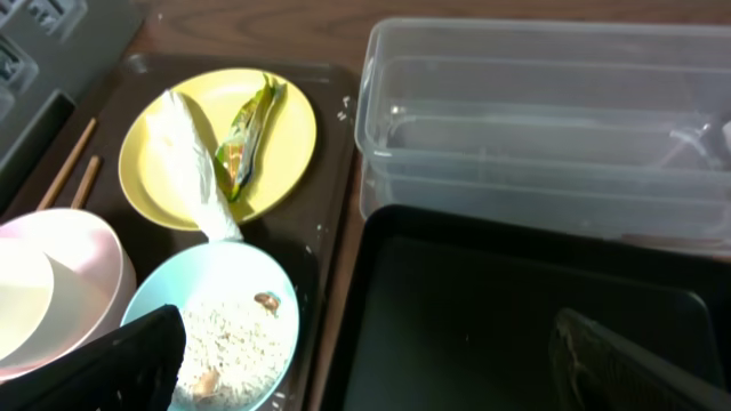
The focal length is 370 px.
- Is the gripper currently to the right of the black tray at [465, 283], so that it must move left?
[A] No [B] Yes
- A
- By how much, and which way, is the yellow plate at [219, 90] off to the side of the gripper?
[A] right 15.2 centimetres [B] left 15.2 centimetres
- B
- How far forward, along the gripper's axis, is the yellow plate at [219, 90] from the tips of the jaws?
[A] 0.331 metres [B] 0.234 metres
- A
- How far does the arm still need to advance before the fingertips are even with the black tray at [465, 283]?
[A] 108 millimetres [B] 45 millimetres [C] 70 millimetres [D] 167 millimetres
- D
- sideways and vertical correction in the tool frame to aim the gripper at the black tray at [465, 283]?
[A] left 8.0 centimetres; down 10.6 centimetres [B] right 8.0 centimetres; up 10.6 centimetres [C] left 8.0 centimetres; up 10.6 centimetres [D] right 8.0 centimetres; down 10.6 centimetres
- D
